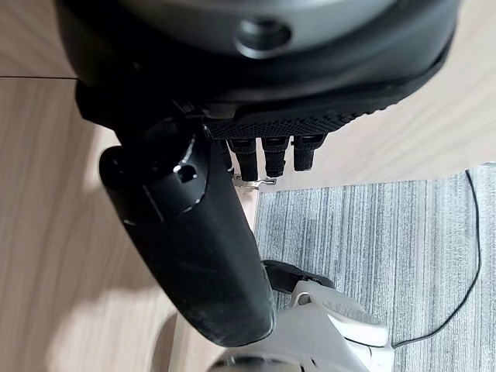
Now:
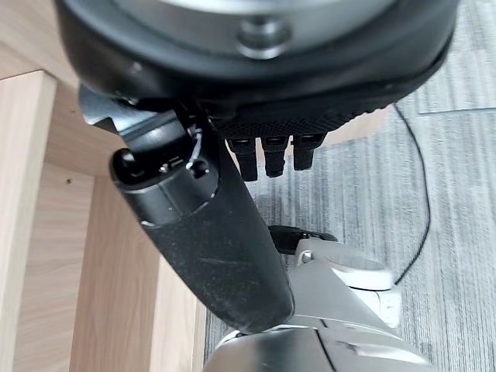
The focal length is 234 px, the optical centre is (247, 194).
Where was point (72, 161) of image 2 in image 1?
hidden
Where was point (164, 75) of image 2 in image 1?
on the gripper
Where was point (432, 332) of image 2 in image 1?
out of view
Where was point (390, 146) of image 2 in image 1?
[449, 189]
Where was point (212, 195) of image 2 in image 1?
moved
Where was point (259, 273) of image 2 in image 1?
on the gripper
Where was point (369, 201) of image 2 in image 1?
[424, 242]
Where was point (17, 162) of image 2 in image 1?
hidden
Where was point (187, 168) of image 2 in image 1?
moved
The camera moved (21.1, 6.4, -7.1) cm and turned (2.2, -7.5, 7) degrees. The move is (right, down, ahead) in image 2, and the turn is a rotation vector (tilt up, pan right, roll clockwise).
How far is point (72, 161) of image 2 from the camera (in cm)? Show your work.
Same point in image 1: hidden, so can't triangulate
Depth ≈ 49.2 cm
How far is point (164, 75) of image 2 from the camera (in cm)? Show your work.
Same point in image 1: it moves with the camera, so can't triangulate
Depth ≈ 4.8 cm
